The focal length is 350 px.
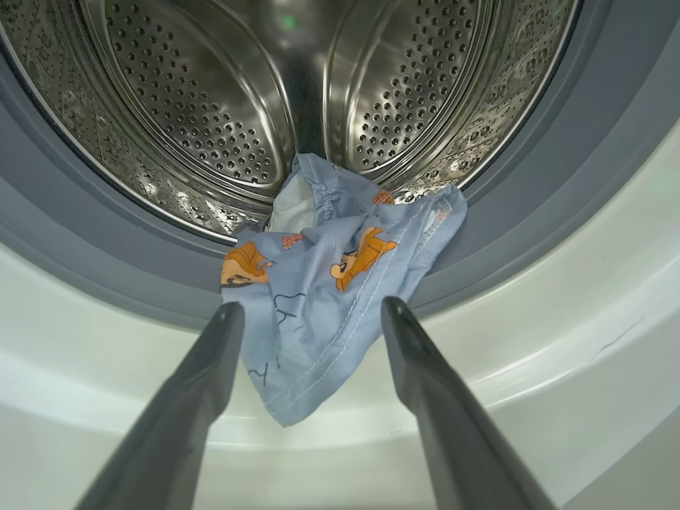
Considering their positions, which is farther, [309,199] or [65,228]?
[309,199]

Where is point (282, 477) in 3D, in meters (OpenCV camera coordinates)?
(-0.039, 0.152, 0.237)

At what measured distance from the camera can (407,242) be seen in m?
0.185

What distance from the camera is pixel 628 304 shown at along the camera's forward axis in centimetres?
19.9

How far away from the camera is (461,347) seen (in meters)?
0.213

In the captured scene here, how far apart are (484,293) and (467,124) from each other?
1.156ft

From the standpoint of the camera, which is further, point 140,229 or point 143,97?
point 143,97

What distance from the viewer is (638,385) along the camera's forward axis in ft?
0.775

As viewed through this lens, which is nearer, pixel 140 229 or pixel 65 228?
pixel 65 228

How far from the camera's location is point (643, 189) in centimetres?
16.8

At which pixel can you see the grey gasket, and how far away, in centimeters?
(12,213), 13.5 centimeters

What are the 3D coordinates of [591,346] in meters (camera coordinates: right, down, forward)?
(0.146, 0.053, 0.207)

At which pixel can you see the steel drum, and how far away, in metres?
(203, 91), 0.452 metres

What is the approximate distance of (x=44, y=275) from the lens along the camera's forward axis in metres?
0.150

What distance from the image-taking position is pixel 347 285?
17.8 centimetres

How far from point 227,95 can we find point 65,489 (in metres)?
0.443

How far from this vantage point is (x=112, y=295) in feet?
0.531

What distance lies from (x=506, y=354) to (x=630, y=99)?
0.146 meters

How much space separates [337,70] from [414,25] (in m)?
0.115
